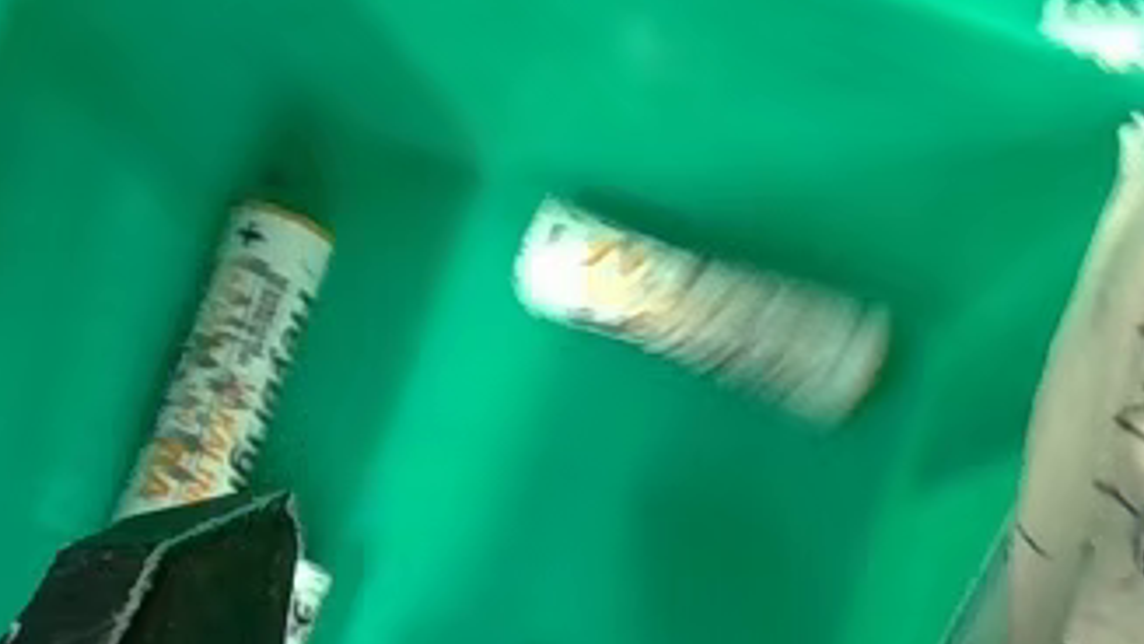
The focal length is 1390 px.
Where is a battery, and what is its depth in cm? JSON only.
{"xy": [795, 344], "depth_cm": 19.8}
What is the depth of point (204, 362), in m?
0.189
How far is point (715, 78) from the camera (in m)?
0.151
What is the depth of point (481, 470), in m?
0.198
